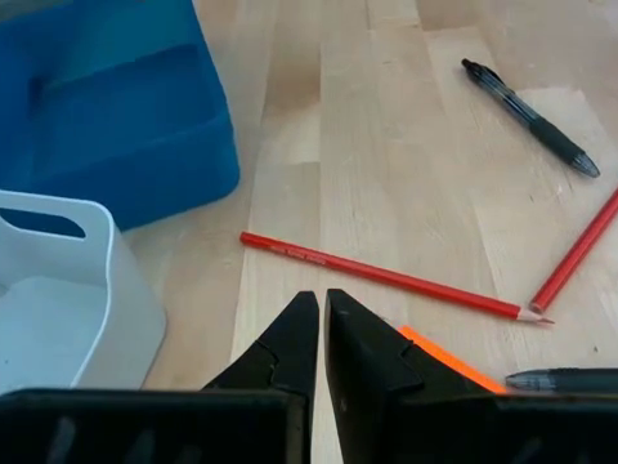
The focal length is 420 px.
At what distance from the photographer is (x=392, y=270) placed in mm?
240

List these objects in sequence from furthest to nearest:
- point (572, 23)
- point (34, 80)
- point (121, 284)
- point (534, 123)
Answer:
point (34, 80) → point (572, 23) → point (534, 123) → point (121, 284)

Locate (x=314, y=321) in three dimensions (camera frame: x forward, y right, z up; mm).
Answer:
(84, 1, -18)

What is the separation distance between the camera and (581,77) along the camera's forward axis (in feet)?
1.048

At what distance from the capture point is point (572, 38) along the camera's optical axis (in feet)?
1.150

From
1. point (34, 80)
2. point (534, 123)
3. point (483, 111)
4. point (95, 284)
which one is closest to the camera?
point (95, 284)

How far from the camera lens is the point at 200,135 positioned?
0.242m

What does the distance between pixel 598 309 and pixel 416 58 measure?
0.800 ft

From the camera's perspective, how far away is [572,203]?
0.254 meters

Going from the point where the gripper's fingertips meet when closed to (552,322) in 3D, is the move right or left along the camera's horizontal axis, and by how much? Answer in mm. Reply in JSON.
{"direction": "right", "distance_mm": 116}

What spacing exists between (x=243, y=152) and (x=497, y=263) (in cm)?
19.0

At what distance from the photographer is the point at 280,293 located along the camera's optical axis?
0.240 metres

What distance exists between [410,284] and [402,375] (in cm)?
17.1

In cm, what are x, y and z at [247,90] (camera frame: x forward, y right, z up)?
(36.6, -5.5, 12.4)

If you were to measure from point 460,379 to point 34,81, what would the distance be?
47.9cm

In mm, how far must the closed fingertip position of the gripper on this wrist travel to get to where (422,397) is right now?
55

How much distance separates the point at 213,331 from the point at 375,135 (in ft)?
0.592

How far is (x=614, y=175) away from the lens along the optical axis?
0.262 meters

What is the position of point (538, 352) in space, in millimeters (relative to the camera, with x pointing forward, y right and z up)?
(204, 109, -57)

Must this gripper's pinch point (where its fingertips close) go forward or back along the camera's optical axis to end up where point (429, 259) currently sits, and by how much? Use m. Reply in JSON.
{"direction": "forward", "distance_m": 0.132}

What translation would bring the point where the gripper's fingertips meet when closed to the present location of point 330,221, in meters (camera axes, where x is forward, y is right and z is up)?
(0.158, 0.010, 0.027)

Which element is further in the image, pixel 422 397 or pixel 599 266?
pixel 599 266

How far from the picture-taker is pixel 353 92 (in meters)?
0.345

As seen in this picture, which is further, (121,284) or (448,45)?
(448,45)

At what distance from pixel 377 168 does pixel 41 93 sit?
1.145 feet

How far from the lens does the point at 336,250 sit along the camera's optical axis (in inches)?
9.96

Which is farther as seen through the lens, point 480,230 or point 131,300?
point 480,230
